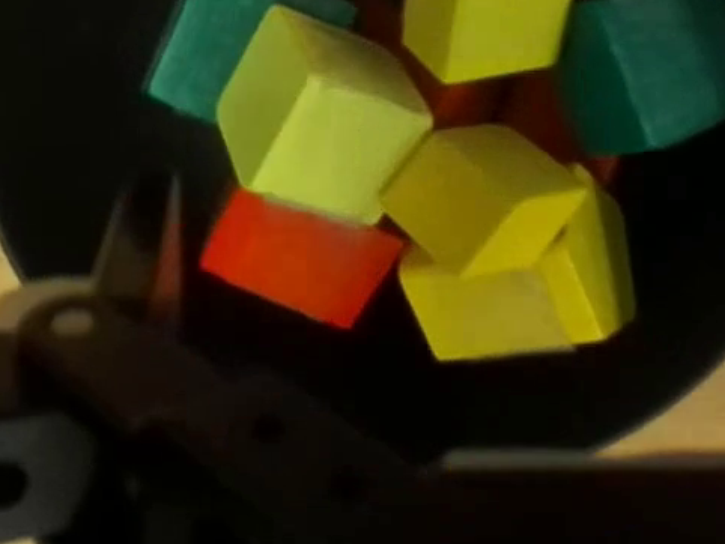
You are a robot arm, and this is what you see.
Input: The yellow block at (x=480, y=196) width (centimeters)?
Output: 3.2 cm
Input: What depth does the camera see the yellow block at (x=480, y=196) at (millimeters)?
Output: 217 mm
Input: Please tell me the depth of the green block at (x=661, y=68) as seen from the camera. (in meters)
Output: 0.219 m
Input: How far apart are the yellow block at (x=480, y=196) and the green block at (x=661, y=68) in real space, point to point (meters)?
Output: 0.044 m
